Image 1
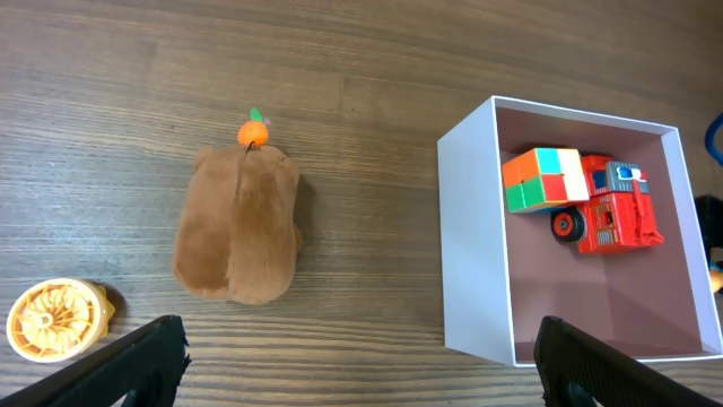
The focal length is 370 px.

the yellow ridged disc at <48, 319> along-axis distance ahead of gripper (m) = 0.100
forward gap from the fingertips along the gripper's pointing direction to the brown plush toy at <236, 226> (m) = 0.109
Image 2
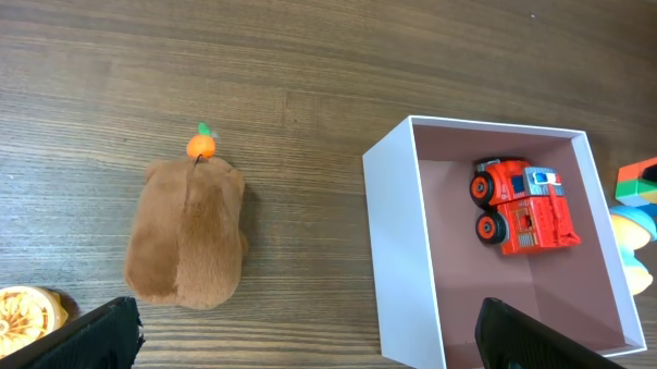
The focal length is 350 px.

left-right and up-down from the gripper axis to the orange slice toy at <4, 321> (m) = left by 0.198; down by 0.105
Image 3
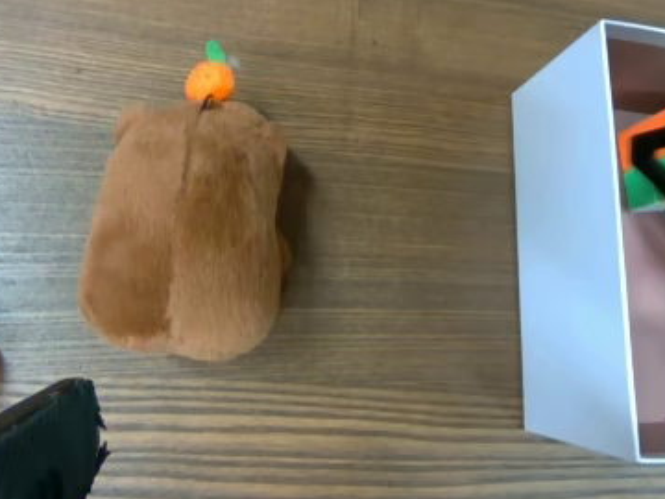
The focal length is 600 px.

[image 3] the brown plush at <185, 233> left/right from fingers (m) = left by 0.070
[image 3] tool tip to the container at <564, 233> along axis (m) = 0.178
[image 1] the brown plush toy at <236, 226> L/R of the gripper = left
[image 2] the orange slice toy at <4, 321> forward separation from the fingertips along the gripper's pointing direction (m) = 0.095
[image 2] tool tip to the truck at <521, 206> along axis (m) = 0.219
